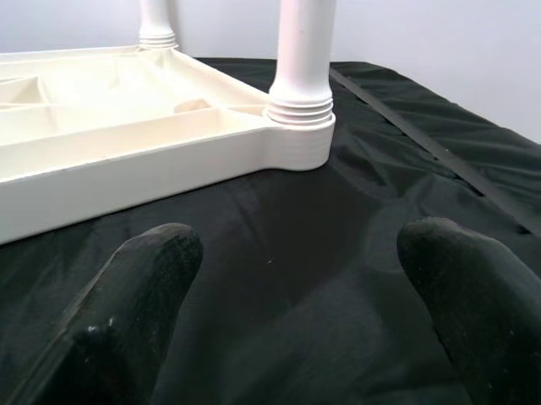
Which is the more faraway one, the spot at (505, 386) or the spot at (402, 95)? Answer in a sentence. It would be the spot at (402, 95).
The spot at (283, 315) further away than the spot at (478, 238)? yes
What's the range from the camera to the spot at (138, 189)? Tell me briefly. 19.6 cm.
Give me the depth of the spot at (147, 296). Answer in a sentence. The spot at (147, 296) sits about 6.8 cm away.
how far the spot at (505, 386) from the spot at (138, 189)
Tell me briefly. Around 18.3 cm.
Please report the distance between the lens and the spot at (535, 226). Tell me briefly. Estimated at 19.4 cm.
